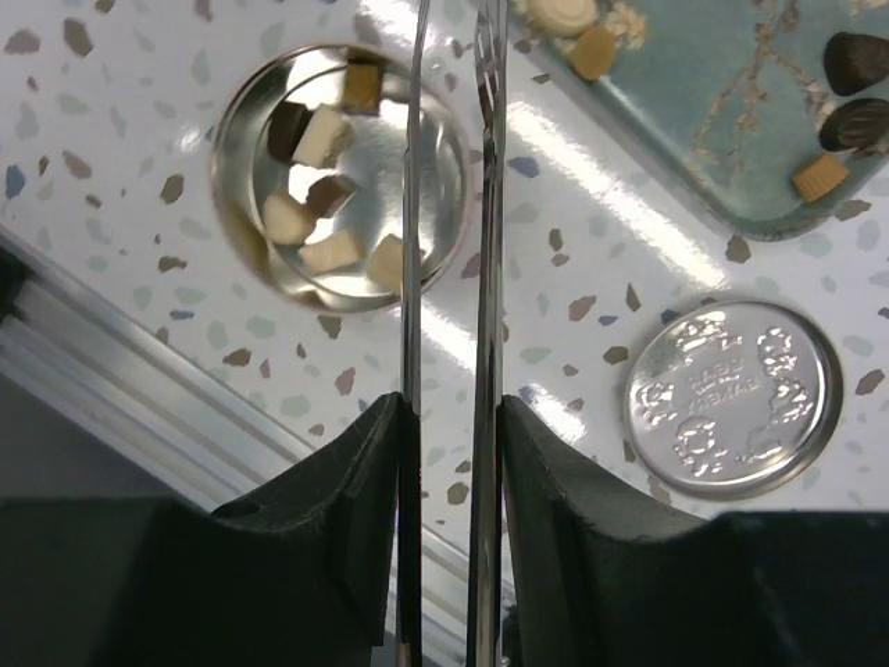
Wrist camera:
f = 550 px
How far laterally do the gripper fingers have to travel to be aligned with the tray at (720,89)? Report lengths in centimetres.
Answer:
15.1 centimetres right, roughly.
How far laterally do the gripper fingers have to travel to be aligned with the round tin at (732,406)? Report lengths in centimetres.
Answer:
18.4 centimetres right, roughly.
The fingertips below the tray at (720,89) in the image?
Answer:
Yes.
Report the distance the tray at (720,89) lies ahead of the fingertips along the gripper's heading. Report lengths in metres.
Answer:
About 0.224 metres along the axis.
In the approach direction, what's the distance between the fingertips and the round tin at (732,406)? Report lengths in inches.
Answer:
Around 4.5 inches to go.
